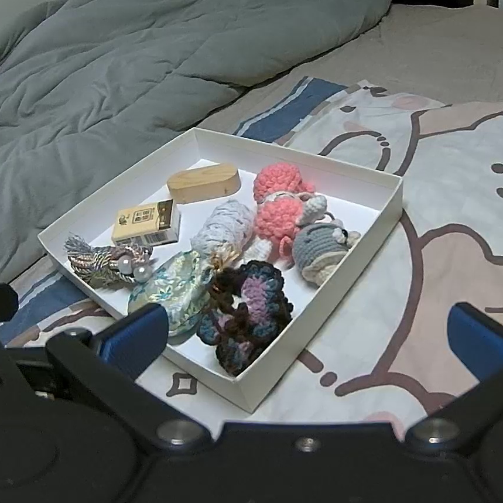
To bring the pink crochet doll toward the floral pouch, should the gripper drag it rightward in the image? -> no
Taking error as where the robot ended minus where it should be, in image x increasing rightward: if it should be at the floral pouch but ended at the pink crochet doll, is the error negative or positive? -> positive
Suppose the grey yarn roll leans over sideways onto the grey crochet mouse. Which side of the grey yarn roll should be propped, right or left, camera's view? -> right
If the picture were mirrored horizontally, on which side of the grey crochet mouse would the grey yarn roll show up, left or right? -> right
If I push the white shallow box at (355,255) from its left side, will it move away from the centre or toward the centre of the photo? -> away from the centre
